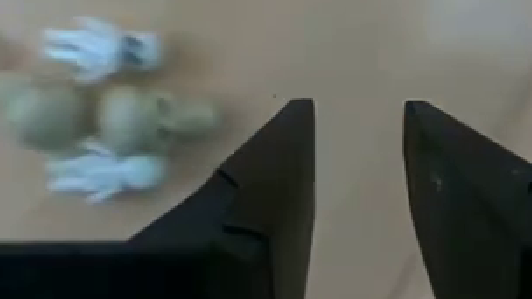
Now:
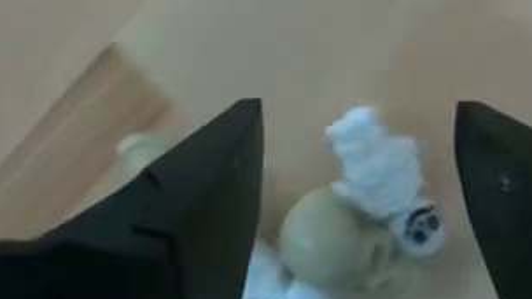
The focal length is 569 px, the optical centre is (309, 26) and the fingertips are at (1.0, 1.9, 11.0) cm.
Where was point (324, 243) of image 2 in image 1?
[134, 123]
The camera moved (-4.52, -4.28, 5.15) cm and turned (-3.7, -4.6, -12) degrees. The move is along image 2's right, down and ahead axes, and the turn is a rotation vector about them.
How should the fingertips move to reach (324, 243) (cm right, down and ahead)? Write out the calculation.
In image 1: (134, 123)
Lens distortion: small
Without the rotation = (134, 123) rotated by (3.7, 4.6, 12) degrees = (172, 52)
Shift in y = 52 - 243 = -191 px
Pixels from centre = 52 - 26 = 26 px
Depth = (focal length × move down - pixels from centre × move ahead) / shift = (569 × (-4.28) - 26 × 5.15) / (-191) = (-2435.32 - 133.9) / (-191) = -2569.22 / (-191) = 13.5 cm
Right of the camera = (x - centre x) × depth / focal length = (324 - 309) × 13.5 / 569 = 0.4 cm
Down from the camera = (y - centre y) × depth / focal length = (243 - 26) × 13.5 / 569 = 5.1 cm
Offset = (right, down, depth) - fingertips = (0.4, 5.1, 13.5) - (1.0, 1.9, 11.0) = (-0.6, 3.2, 2.5) cm
Between the fingers? no
